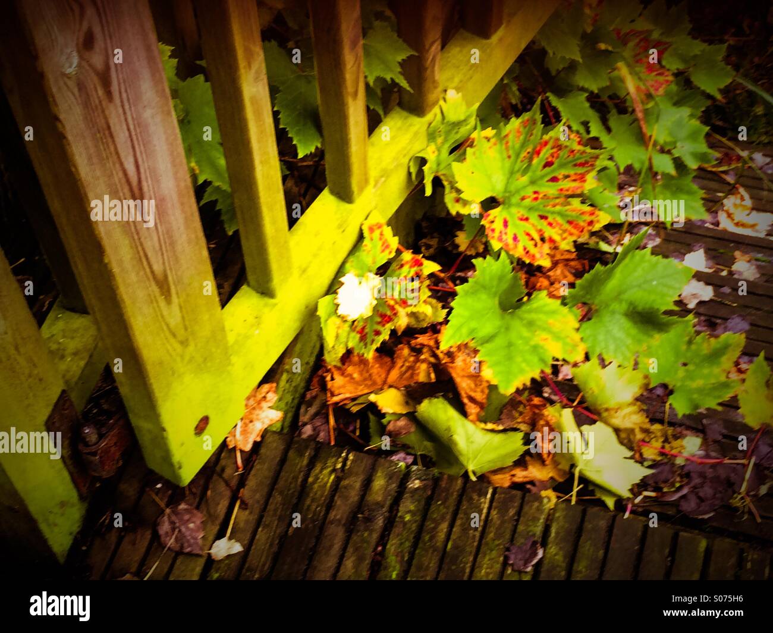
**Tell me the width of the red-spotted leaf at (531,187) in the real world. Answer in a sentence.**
The width of the red-spotted leaf at (531,187) is 6.4 inches.

